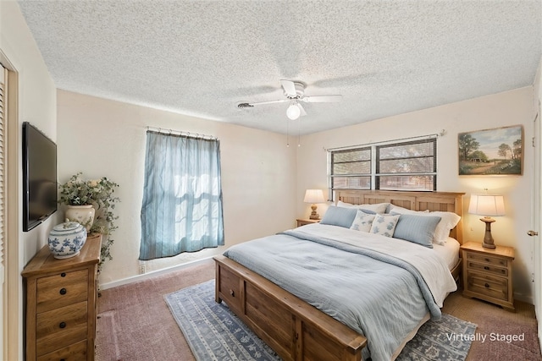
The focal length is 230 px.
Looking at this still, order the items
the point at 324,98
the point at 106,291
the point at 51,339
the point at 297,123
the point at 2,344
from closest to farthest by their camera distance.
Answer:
the point at 2,344 < the point at 51,339 < the point at 324,98 < the point at 106,291 < the point at 297,123

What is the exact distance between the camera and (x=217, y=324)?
222cm

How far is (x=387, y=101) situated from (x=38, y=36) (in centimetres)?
349

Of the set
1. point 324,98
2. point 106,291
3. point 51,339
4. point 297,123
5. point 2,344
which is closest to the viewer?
point 2,344

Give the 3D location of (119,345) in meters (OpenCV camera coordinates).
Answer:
(-1.31, 1.43, 1.96)

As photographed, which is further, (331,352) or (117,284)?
(117,284)

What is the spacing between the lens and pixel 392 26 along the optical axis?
153cm

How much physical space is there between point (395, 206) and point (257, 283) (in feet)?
8.36

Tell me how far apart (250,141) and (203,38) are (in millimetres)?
2778

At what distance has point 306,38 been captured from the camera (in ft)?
5.41

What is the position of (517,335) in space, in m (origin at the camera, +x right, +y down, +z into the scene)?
(2.18, 1.37, 2.00)

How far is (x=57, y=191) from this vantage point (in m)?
2.37

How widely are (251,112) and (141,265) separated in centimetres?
273

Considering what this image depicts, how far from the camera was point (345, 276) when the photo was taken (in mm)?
1841

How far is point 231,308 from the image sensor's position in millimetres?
2383

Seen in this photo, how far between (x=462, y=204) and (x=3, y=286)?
173 inches

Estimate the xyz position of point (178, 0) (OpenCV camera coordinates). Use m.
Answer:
(-0.54, -1.05, 1.32)

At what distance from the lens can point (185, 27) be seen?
1.55 m

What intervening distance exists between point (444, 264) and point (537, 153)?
4.53 feet

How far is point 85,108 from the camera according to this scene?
9.09 ft

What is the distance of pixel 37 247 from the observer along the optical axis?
1831mm

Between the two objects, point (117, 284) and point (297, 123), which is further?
point (297, 123)

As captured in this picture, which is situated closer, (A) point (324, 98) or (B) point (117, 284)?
(A) point (324, 98)
